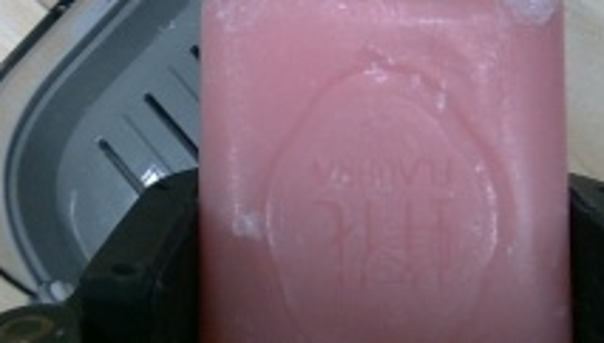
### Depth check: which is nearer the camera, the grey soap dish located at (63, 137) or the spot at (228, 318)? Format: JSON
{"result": "spot at (228, 318)"}

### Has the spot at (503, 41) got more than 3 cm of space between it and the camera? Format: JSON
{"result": true}

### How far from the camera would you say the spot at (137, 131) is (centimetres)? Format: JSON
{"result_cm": 15.4}

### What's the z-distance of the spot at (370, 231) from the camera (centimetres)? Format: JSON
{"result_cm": 8.1}

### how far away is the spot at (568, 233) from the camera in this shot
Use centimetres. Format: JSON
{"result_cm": 8.4}

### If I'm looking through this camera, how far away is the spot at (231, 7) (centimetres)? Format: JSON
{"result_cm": 8.2}

